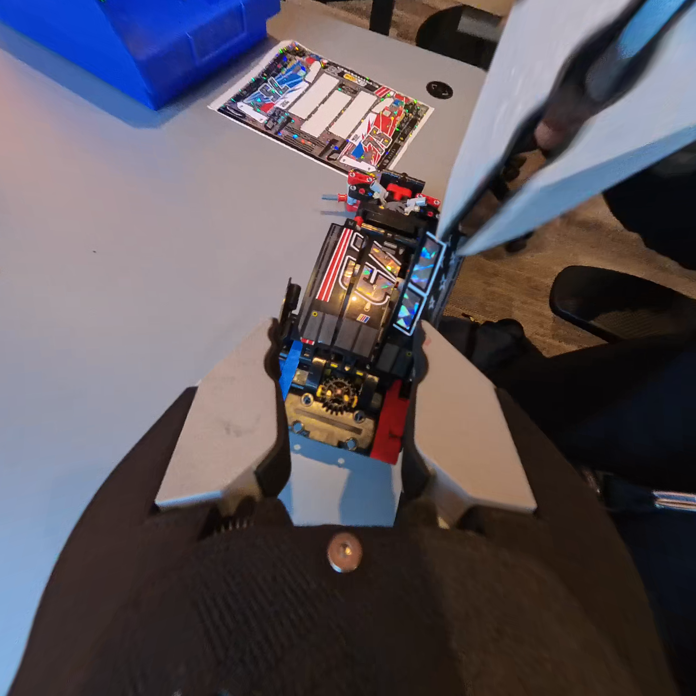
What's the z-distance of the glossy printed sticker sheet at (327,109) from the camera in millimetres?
331
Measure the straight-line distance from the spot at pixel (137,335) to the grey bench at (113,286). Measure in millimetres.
49
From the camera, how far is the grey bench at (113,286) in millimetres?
231
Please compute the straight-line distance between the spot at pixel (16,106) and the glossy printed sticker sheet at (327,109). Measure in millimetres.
302
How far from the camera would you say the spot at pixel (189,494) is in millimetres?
62
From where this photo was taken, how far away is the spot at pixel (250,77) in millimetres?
333
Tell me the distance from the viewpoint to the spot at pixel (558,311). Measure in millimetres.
313
